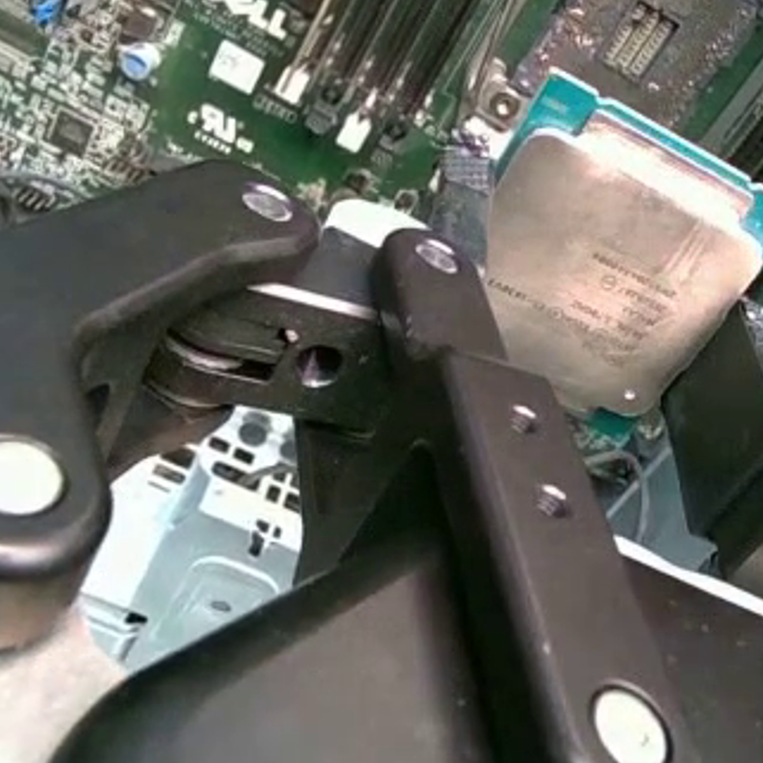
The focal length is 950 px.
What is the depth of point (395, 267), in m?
0.105
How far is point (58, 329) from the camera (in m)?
0.072
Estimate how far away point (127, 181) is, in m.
0.294
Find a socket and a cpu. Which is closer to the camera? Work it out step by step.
Socket: at (683, 3), depth: about 26.0 cm
Cpu: at (626, 267), depth: about 14.2 cm
Depths: 14.2 < 26.0
Answer: cpu
